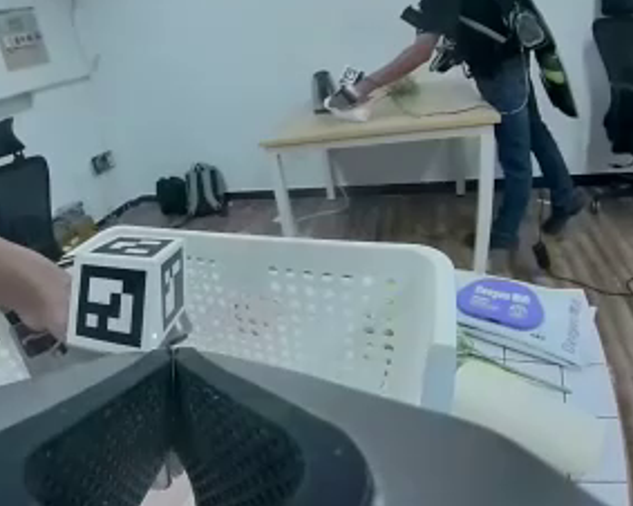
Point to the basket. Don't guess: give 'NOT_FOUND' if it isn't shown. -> [327, 287]
